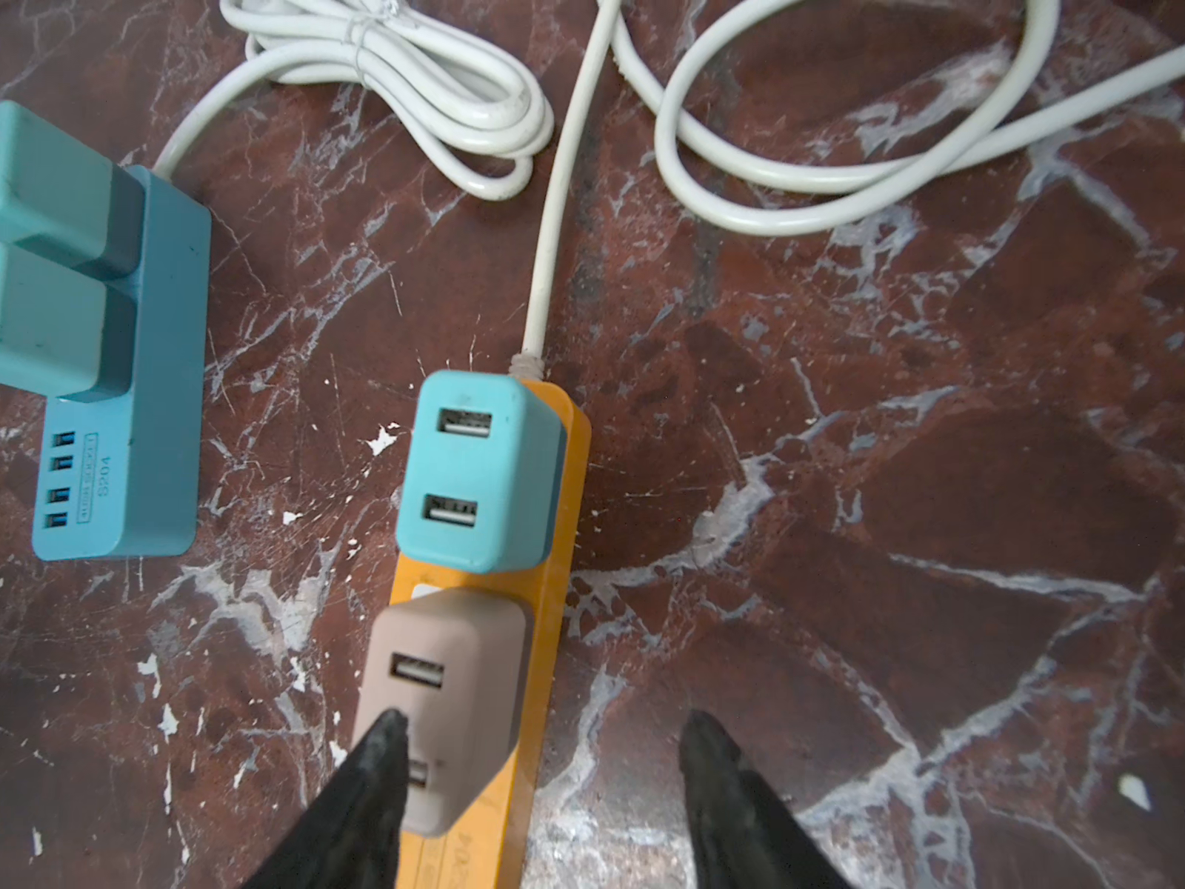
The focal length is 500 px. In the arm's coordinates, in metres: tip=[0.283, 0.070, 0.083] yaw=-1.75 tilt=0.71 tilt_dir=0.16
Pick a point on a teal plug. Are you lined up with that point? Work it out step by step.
Teal plug: pixel (467, 468)
Spot straight below the gripper: (604, 658)
Gap right in the picture ≈ -0.017 m
Gap up in the picture ≈ 0.048 m
Picture right, in the arm's axes = (cos(yaw), sin(yaw)) = (cos(-1.75), sin(-1.75)) = (-0.178, -0.984)
Picture up, in the arm's axes = (-sin(yaw), cos(yaw)) = (0.984, -0.178)
Move = gap right * picture right + gap up * picture up = -0.017 * (-0.178, -0.984) + 0.048 * (0.984, -0.178) = (0.050, 0.008) m
Goal = tip + move = (0.283, 0.070) + (0.050, 0.008) = (0.333, 0.078) m
Length of the move = sqrt(0.050^2 + 0.008^2) = 0.051 m
Lined up (within 0.02 m)? 0.051 >= 0.02, so no
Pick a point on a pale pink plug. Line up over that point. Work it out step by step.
Pale pink plug: pixel (446, 641)
Spot straight below the gripper: (604, 658)
Gap right in the picture ≈ -0.022 m
Gap up in the picture ≈ 0.014 m
Picture right, in the arm's axes = (cos(yaw), sin(yaw)) = (cos(-1.75), sin(-1.75)) = (-0.178, -0.984)
Picture up, in the arm's axes = (-sin(yaw), cos(yaw)) = (0.984, -0.178)
Move = gap right * picture right + gap up * picture up = -0.022 * (-0.178, -0.984) + 0.014 * (0.984, -0.178) = (0.018, 0.019) m
Goal = tip + move = (0.283, 0.070) + (0.018, 0.019) = (0.301, 0.089) m
Length of the move = sqrt(0.018^2 + 0.019^2) = 0.026 m
Lined up before the move (within 0.02 m)? 0.026 >= 0.02, so no
